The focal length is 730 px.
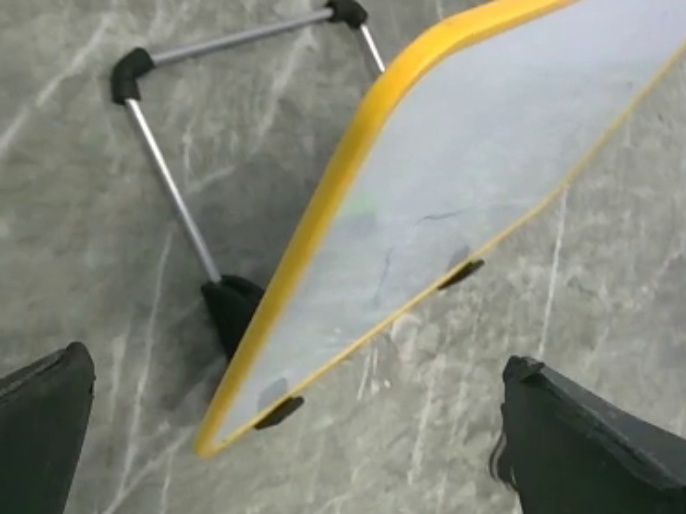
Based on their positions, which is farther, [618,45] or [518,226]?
[518,226]

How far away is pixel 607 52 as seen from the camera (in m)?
0.26

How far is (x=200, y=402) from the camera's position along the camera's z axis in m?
0.32

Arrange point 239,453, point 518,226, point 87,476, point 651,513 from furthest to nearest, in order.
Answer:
point 518,226 > point 239,453 > point 87,476 > point 651,513

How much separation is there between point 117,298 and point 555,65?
18.9cm

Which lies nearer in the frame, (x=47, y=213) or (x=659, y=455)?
(x=659, y=455)

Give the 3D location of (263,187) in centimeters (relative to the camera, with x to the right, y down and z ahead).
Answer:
(-3.9, -3.3, 35.1)

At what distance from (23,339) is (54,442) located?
0.515 ft

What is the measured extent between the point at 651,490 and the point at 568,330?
18.19 inches

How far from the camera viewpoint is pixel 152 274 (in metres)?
0.31

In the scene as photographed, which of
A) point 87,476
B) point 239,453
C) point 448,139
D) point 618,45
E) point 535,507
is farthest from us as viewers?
point 239,453

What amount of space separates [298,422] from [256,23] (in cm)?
19.6

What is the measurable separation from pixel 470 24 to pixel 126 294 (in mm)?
199

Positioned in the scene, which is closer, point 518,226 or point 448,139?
point 448,139

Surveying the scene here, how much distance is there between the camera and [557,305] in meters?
0.52

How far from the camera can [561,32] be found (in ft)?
0.64

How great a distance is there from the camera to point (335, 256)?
20.0cm

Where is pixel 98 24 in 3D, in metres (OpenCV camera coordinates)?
(-0.101, -0.096, 0.299)

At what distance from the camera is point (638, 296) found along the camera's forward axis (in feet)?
1.98

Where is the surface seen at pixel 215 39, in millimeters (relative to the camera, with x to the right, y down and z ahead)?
(-59, -100, 334)

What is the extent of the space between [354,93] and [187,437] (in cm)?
20.1

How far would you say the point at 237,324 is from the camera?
0.31 metres

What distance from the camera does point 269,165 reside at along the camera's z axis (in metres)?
0.35
